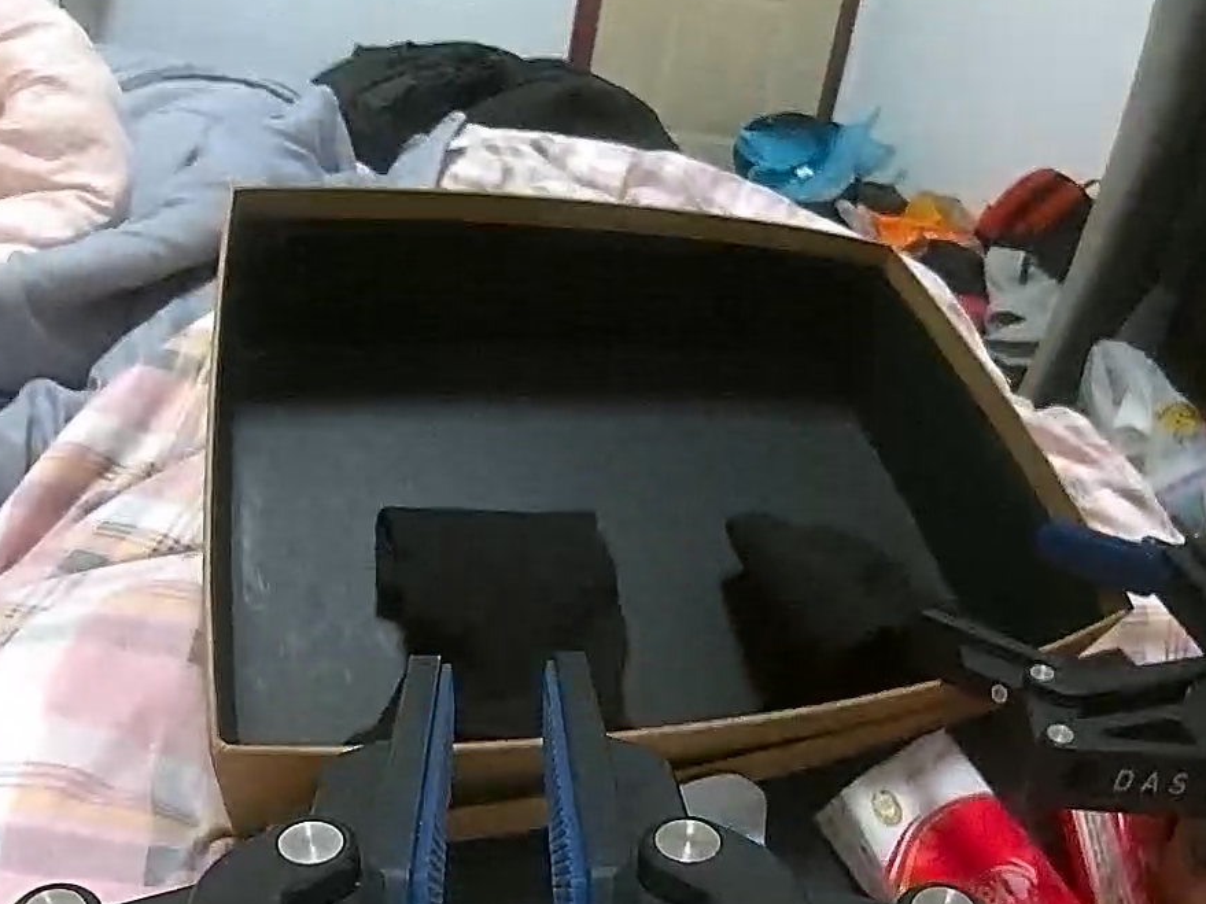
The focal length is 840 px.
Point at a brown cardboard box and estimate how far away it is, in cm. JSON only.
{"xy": [398, 338], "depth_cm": 37.1}
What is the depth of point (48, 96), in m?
0.443
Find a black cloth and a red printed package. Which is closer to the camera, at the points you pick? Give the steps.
Black cloth: pixel (489, 591), depth ≈ 27.9 cm
Red printed package: pixel (915, 821), depth ≈ 21.3 cm
Comparison: 21.3 < 27.9
Closer: red printed package
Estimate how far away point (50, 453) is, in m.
0.325
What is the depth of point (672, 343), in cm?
40.4
